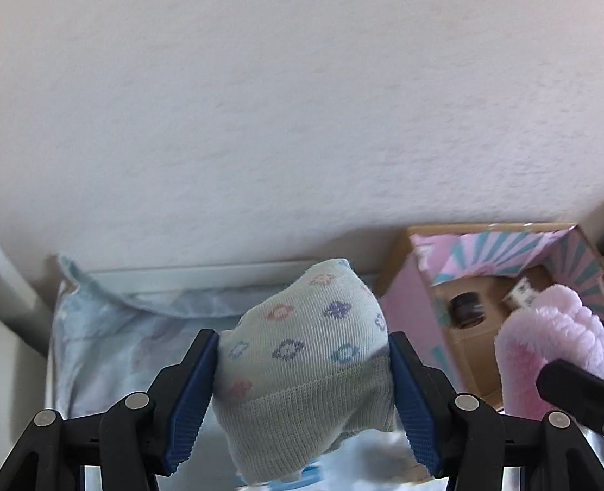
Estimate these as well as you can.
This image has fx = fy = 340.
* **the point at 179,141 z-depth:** 0.21 m
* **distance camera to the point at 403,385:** 0.09 m
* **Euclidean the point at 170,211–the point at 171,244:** 0.04 m
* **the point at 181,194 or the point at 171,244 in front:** The point at 181,194
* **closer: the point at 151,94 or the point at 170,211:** The point at 151,94
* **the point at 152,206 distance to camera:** 0.25 m
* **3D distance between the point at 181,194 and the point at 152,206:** 0.03 m
